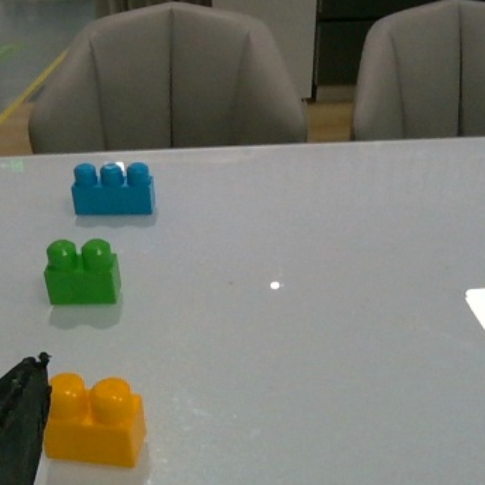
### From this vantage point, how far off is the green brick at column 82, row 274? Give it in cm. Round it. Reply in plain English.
It's about 52 cm away.

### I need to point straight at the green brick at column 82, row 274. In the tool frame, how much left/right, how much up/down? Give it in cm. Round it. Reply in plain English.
Move the gripper 13 cm left and 23 cm down.

